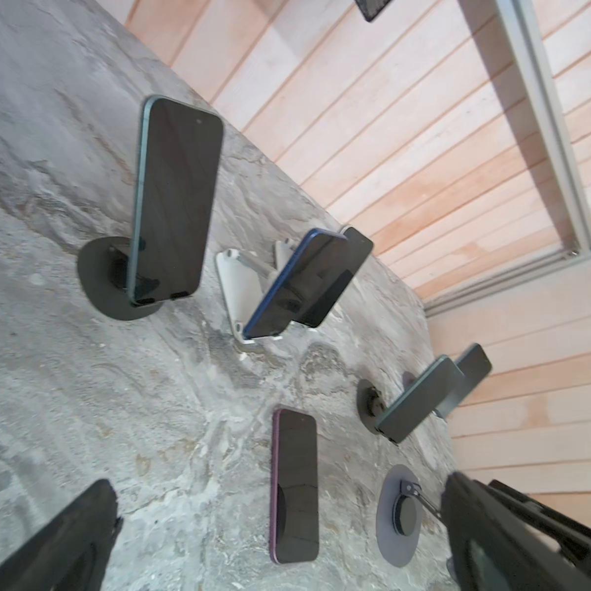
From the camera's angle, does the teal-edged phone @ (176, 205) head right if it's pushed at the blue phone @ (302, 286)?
yes

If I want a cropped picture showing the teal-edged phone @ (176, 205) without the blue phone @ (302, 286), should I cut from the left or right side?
right

